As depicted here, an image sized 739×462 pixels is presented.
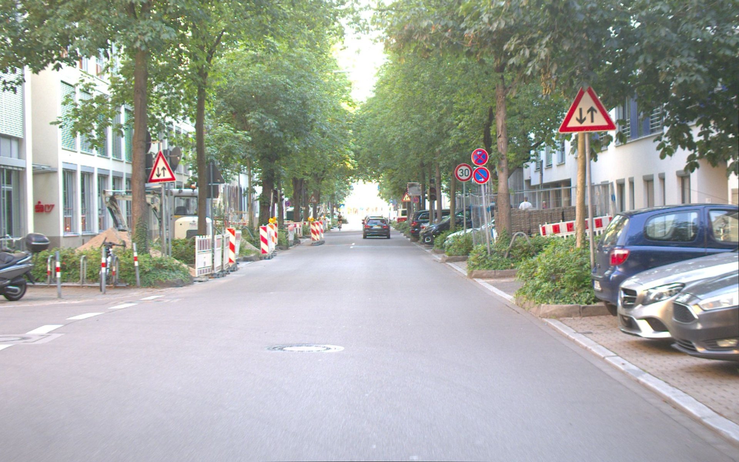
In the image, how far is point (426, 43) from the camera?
68.0 feet

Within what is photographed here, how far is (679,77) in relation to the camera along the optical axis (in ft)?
58.6

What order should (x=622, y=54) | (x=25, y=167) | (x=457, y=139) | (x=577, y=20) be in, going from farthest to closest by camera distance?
(x=457, y=139)
(x=25, y=167)
(x=622, y=54)
(x=577, y=20)

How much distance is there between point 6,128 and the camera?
39810 mm

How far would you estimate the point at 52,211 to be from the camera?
47458 mm

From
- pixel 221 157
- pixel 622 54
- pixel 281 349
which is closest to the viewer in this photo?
pixel 281 349

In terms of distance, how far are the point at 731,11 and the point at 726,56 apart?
0.98 metres

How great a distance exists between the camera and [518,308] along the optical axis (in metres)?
21.0

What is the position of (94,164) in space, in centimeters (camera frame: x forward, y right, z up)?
(5124, -1060, 237)

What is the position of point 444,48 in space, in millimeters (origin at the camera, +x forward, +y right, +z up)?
(21112, 1236, 2832)

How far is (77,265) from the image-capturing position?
2964 cm

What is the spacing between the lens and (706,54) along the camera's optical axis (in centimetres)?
1830

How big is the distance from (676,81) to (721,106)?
7.50 ft

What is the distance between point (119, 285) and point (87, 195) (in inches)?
925

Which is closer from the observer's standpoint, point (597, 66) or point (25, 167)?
point (597, 66)

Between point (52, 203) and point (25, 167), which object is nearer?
point (25, 167)

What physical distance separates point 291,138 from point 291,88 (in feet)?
7.76

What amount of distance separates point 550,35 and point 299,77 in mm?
35917

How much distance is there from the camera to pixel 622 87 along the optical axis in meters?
19.0

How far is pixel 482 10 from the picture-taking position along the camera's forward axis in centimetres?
1960

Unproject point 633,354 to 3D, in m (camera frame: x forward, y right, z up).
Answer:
(14.01, 2.84, -1.36)

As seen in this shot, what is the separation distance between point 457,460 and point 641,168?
3872cm

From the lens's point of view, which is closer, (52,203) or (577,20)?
(577,20)
